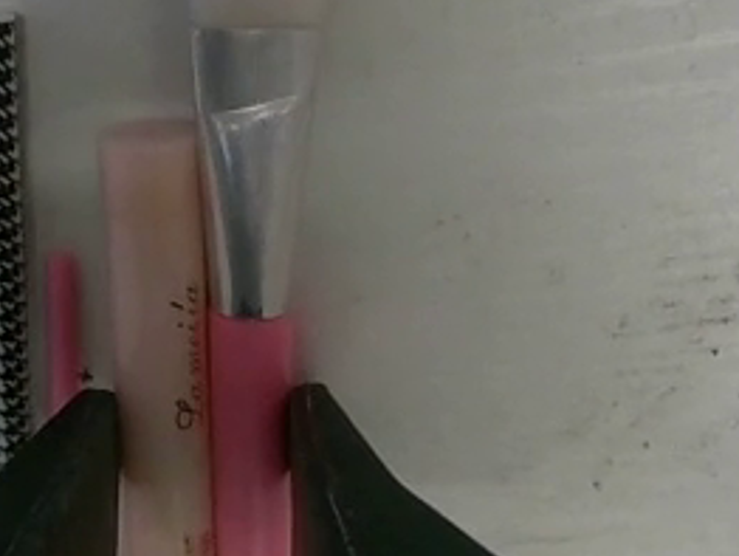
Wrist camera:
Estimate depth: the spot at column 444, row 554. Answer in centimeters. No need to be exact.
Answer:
9
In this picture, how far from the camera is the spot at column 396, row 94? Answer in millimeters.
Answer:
135
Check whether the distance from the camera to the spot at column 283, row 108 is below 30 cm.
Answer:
Yes
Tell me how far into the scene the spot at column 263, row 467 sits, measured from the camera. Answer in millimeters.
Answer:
148
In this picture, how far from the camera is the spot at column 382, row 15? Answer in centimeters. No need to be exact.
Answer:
13
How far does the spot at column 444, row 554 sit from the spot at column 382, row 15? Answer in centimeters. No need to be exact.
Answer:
7
